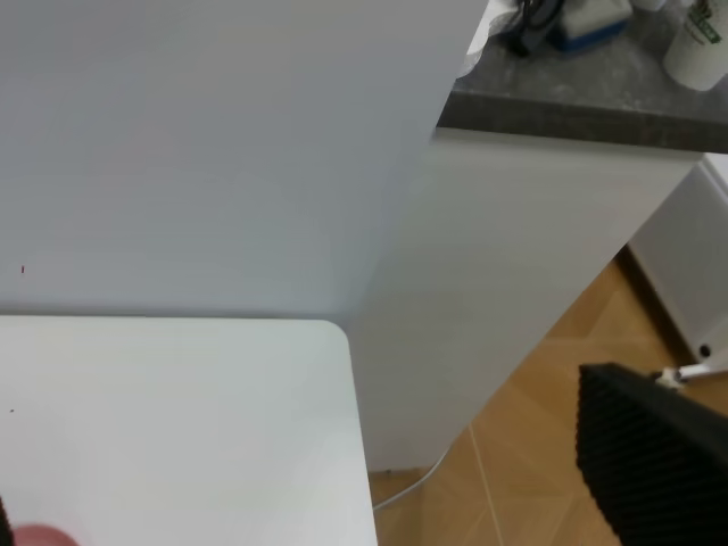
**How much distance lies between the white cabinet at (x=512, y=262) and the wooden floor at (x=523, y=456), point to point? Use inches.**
35.6 inches.

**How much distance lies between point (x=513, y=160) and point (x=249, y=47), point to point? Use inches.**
11.2 inches.

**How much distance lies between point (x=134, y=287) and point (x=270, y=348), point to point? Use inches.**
5.8 inches.

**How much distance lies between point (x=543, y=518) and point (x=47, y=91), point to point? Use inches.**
53.1 inches.

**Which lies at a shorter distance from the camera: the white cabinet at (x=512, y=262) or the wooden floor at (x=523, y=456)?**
The white cabinet.

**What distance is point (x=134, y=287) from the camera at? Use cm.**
68.6 centimeters.

